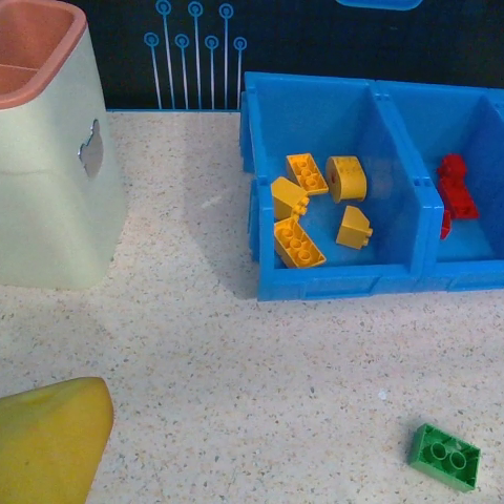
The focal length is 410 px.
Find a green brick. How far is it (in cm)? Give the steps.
Location: (442, 456)
Opposite edges: (436, 477), (455, 438)
Apparent size = √((455 − 436)² + (477 − 438)²) = 43 px
Actual size ≈ 3.4 cm
Distance from the camera = focal length × actual size ÷ apparent size = 410 × 3.4 ÷ 43 = 32.4 cm
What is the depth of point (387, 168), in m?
0.419
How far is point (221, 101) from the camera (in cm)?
59.7
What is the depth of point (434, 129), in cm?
52.6
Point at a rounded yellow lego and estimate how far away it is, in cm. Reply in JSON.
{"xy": [345, 177], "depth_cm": 47.1}
